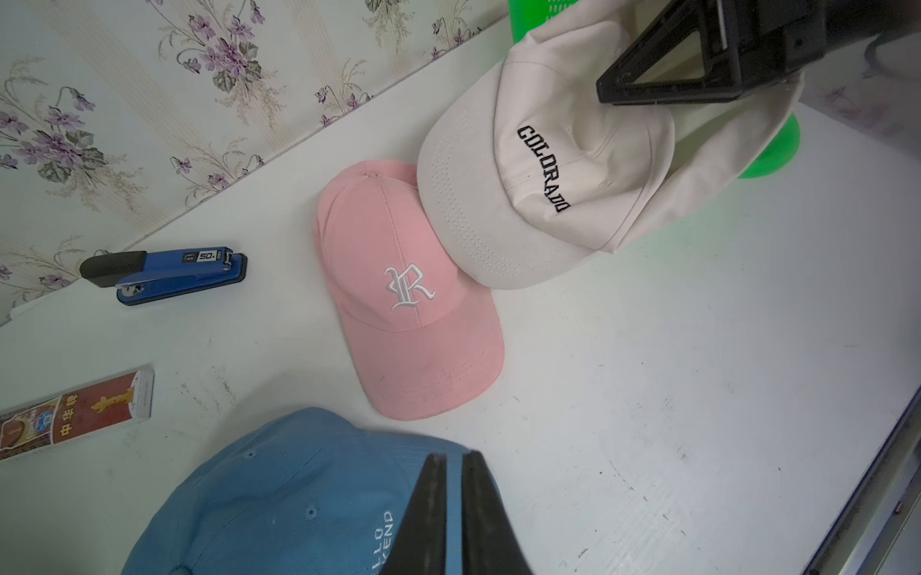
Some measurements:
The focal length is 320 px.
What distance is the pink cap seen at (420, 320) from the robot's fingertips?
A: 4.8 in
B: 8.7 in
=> B
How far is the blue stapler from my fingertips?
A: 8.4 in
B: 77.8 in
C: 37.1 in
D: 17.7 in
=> D
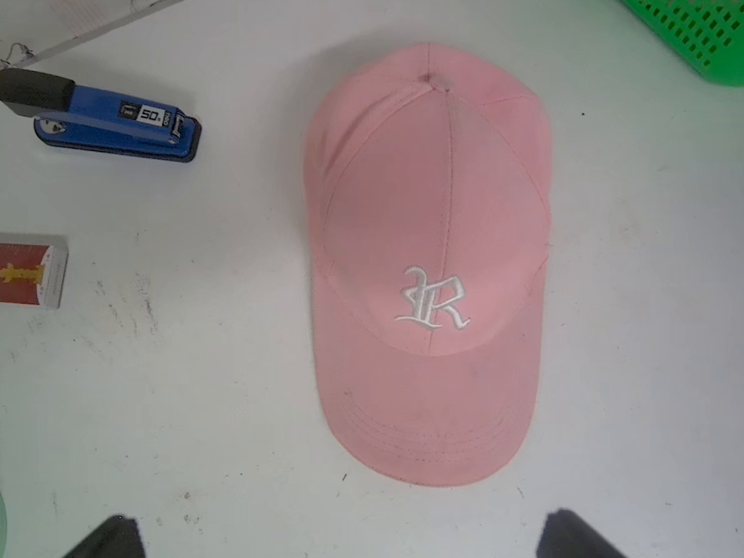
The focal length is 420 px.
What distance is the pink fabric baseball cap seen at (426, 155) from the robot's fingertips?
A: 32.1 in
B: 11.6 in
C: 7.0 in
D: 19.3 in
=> C
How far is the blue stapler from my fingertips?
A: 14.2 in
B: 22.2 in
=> A
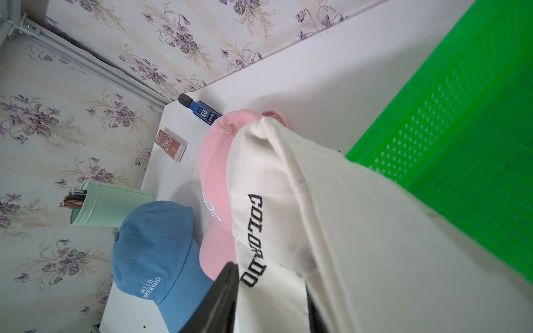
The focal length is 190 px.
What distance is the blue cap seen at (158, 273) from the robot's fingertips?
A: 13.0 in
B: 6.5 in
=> A
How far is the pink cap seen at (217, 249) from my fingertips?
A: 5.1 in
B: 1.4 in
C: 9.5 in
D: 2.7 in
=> C
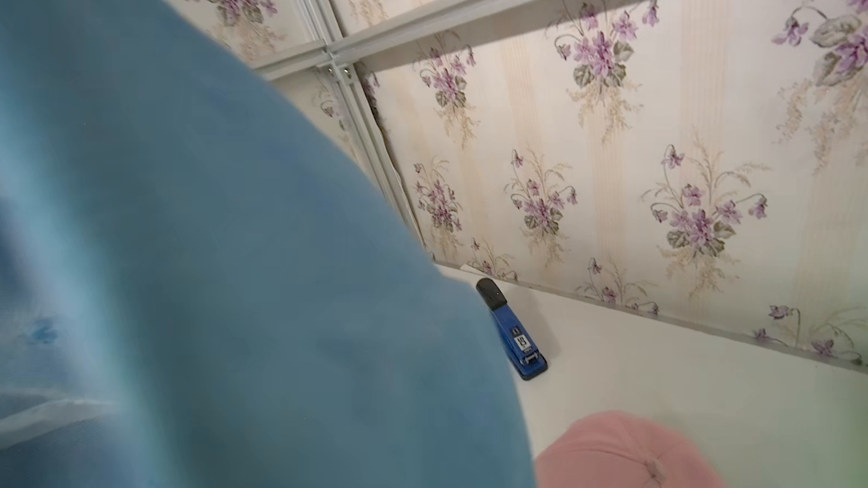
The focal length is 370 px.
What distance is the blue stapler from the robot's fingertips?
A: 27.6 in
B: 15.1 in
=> B
